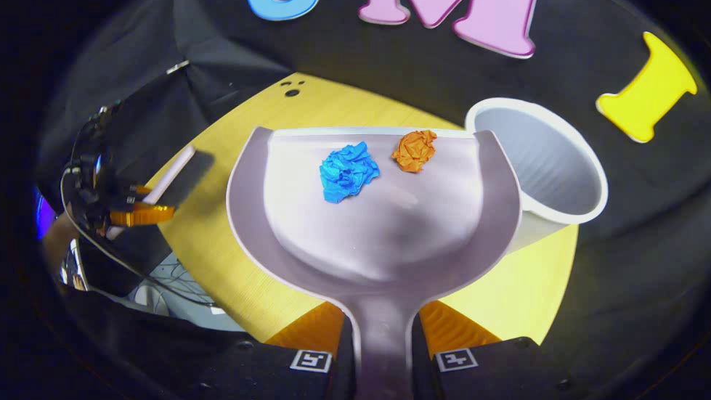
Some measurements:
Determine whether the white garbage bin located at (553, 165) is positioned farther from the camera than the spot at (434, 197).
yep

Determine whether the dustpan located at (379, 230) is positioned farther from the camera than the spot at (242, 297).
nope

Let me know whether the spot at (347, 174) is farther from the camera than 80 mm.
yep

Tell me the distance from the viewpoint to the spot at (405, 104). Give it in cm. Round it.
The depth is 65 cm.

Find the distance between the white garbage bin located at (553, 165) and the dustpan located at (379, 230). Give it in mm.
I'd say 333 mm.

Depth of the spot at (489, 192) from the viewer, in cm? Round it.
Around 16 cm.

